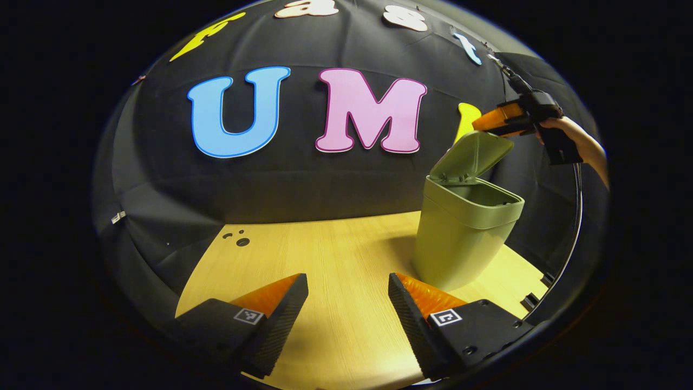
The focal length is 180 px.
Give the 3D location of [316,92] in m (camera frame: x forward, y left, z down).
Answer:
(0.394, 0.086, -0.337)

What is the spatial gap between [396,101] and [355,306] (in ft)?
2.160

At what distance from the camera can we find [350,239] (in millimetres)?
579

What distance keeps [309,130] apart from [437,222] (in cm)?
42.9

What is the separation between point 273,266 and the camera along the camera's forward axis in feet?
1.427

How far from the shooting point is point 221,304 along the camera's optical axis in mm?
63

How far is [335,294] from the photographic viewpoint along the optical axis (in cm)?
36.0

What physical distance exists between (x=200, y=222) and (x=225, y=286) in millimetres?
376

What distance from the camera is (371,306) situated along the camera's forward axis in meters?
0.324

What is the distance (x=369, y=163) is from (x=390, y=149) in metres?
0.088

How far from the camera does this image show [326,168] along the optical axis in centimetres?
53.2

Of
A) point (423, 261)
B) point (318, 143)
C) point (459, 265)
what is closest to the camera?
point (459, 265)

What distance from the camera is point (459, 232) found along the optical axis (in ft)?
0.872

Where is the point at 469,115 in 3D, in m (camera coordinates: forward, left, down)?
(0.509, -0.510, -0.397)

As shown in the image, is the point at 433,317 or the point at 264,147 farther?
the point at 264,147

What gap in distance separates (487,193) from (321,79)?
0.578 metres

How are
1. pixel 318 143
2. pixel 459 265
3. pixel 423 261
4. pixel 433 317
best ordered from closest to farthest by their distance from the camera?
pixel 433 317 → pixel 459 265 → pixel 423 261 → pixel 318 143

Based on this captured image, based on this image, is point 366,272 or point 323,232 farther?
point 323,232

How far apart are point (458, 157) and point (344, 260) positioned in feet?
1.412

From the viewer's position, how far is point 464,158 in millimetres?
316

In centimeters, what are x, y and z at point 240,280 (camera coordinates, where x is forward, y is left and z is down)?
(36.2, 29.2, 25.2)

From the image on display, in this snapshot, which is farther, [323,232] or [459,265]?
[323,232]

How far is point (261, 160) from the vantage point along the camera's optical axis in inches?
18.30
